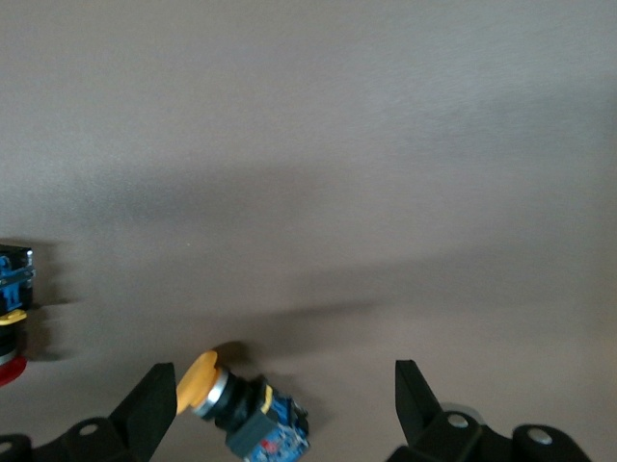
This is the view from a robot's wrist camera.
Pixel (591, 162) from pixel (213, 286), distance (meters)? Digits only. 0.229
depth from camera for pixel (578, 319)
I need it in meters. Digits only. 0.229
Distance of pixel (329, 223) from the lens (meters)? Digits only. 0.216
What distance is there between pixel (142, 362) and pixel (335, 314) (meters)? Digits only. 0.127
